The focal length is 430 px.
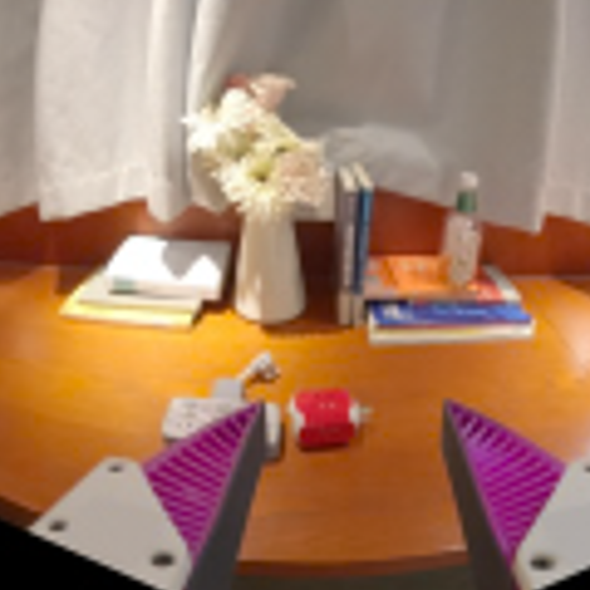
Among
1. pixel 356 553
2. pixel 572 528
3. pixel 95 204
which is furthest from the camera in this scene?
pixel 95 204

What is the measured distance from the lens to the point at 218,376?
0.618 m

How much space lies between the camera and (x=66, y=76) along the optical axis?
1.942ft

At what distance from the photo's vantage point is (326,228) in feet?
2.694

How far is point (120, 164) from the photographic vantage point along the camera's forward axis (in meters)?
0.747

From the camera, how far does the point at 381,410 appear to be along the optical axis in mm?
551

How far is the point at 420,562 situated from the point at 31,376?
60.0 centimetres

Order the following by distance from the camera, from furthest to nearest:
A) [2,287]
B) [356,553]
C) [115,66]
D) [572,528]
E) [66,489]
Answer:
[2,287] → [115,66] → [66,489] → [356,553] → [572,528]

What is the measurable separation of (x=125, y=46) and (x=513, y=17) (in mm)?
690

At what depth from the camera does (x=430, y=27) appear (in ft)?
2.064

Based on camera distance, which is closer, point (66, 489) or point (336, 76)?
point (66, 489)

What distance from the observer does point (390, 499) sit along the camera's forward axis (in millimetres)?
426

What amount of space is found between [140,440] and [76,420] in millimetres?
106

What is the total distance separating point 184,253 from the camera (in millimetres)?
807

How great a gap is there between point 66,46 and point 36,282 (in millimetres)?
516

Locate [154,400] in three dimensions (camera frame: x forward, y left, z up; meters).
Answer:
(0.566, 0.197, -0.150)

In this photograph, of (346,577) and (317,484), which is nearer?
(346,577)

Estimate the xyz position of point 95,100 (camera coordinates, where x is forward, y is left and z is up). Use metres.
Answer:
(0.652, 0.369, 0.329)

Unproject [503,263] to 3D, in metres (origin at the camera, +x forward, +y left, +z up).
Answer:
(0.852, -0.449, 0.061)

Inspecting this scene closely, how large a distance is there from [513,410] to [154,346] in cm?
55.0

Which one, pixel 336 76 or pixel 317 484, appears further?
pixel 336 76

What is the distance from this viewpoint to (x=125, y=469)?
0.103m

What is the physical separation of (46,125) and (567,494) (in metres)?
0.797
